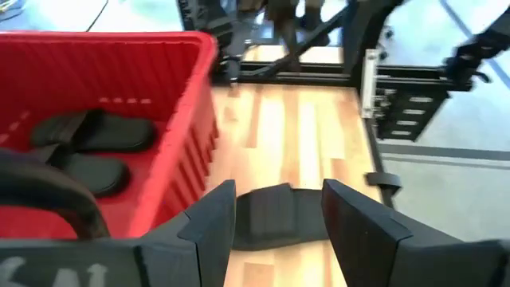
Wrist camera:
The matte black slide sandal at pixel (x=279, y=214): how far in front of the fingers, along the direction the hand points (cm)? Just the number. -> 22.9
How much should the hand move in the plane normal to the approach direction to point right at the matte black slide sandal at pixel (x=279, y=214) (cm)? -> 2.3 right / 17.0 down
